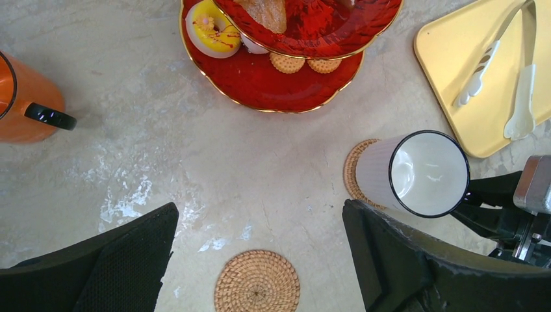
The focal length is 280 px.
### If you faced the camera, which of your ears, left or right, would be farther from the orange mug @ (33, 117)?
left

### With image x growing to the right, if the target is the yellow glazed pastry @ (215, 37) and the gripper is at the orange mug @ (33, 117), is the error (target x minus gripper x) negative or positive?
positive

